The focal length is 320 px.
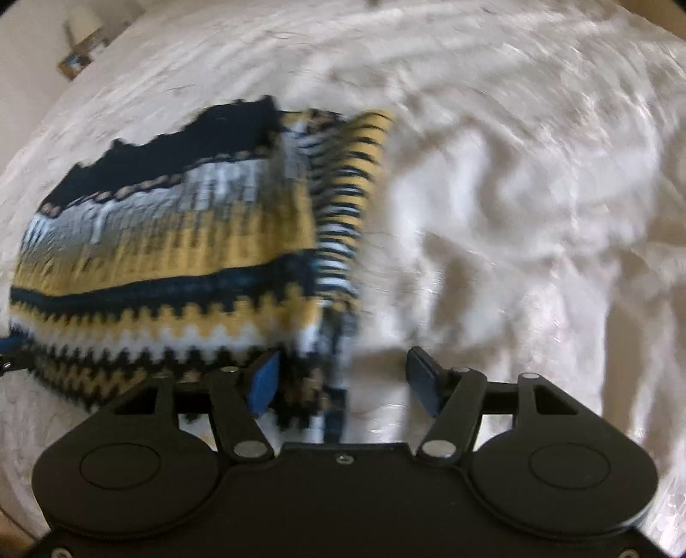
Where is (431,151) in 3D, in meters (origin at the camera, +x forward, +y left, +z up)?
(0.189, -0.055, 0.084)

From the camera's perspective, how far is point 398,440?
0.124 meters

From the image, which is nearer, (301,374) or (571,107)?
(301,374)

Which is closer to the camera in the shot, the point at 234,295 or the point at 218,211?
the point at 234,295

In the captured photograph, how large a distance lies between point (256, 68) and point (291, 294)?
298 mm

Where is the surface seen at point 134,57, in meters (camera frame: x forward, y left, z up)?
(0.506, 0.527, 0.554)

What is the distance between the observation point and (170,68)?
0.373 metres

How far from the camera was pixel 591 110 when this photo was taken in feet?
0.555

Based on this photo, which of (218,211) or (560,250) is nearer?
(560,250)

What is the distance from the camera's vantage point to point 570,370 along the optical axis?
0.124m

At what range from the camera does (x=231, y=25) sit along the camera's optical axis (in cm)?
42.0

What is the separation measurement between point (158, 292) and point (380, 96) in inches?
8.58

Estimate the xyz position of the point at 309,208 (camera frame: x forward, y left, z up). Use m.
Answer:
(0.164, 0.020, 0.038)

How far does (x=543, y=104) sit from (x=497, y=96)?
0.038 m

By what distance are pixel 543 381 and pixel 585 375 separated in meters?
0.076

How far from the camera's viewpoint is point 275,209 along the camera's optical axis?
16.9 centimetres

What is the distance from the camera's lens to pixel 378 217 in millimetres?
177

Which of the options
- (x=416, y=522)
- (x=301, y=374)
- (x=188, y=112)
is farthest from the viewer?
(x=188, y=112)

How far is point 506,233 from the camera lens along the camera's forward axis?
0.161 metres

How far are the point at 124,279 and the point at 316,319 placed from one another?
139 millimetres

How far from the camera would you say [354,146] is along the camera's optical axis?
17.9cm

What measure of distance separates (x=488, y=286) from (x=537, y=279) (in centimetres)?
2.9

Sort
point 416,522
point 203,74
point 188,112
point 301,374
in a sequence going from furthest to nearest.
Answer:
point 203,74
point 188,112
point 301,374
point 416,522
